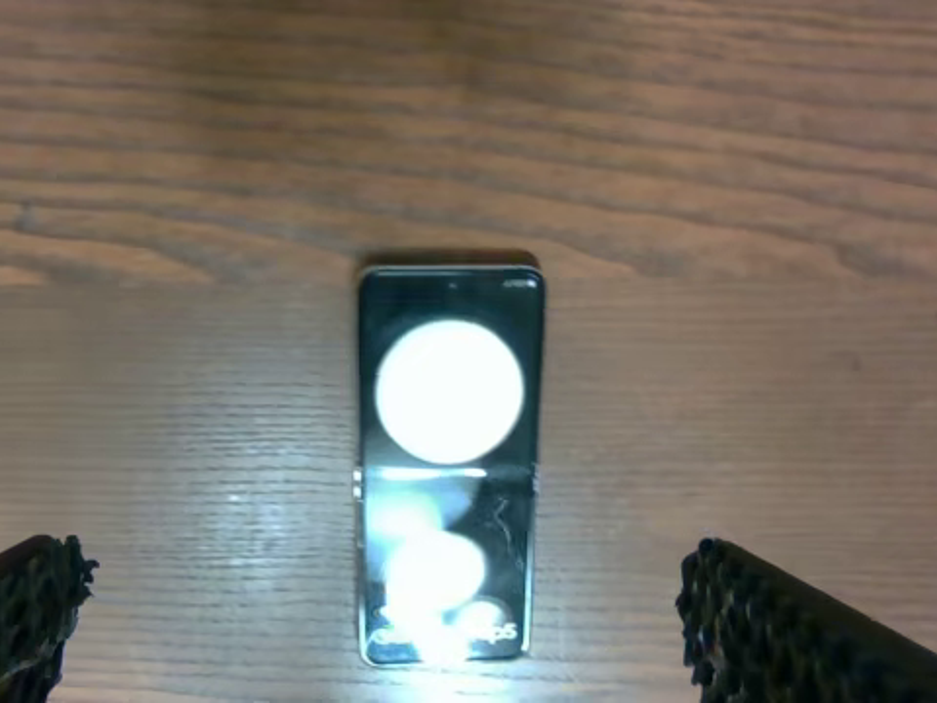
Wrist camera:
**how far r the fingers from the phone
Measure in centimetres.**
15.0 centimetres

